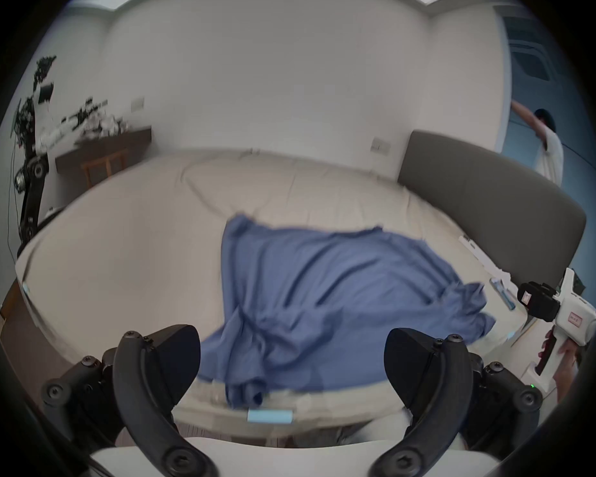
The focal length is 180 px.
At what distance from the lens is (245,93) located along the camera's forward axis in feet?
3.414

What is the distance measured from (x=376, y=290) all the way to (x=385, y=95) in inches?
60.76

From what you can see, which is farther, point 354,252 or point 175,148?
point 175,148

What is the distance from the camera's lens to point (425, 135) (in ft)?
3.381

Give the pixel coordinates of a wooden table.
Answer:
(101, 155)

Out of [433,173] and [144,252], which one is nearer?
[144,252]

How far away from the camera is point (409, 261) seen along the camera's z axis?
431 millimetres

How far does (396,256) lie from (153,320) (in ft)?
1.739

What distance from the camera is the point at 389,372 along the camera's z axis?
7.2 centimetres

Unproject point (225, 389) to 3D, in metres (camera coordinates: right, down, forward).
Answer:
(-0.088, 0.184, 0.161)

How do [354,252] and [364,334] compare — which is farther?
[354,252]

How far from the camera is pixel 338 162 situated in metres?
1.405

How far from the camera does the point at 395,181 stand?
1.498 m

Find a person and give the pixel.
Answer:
[547, 149]

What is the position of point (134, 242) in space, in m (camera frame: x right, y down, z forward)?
(-0.391, 0.008, 0.322)

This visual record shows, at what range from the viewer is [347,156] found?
1.376 m

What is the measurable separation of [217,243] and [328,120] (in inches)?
51.06

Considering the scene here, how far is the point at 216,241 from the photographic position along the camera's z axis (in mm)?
385

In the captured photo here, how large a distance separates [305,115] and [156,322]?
145.7 cm

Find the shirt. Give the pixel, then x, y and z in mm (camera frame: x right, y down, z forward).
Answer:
(319, 299), at (37, 105, 301)
